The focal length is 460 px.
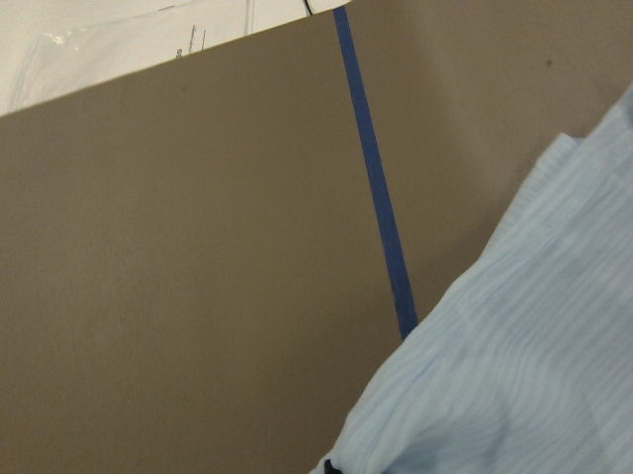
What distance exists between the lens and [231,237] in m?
0.29

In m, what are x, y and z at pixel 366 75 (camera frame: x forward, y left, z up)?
(0.324, -0.035, 0.116)

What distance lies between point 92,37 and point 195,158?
43.8 centimetres

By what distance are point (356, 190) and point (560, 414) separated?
0.16m

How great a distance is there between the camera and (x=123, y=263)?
0.997 feet

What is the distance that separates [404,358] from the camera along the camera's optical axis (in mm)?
212

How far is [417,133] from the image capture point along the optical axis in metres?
0.29

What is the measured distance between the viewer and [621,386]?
0.659 feet

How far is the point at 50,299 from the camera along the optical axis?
305 millimetres

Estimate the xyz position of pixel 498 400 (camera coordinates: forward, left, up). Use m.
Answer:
(0.206, -0.082, -0.072)

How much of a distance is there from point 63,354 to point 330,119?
227 mm

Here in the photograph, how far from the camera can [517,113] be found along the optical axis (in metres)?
0.28

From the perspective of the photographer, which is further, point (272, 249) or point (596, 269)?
point (272, 249)

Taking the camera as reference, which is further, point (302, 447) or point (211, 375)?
point (211, 375)

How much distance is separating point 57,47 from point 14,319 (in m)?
0.50

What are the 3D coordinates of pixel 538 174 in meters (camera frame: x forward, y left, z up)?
(0.250, -0.121, 0.036)

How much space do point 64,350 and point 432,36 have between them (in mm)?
321

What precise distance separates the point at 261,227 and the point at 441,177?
0.372ft

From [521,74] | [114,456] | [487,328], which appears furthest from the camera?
[521,74]

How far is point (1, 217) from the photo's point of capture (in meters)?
0.36

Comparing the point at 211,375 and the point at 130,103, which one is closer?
the point at 211,375

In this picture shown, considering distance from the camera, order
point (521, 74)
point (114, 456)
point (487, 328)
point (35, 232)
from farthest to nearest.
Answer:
point (35, 232)
point (521, 74)
point (114, 456)
point (487, 328)

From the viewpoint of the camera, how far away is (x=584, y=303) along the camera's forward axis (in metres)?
0.22
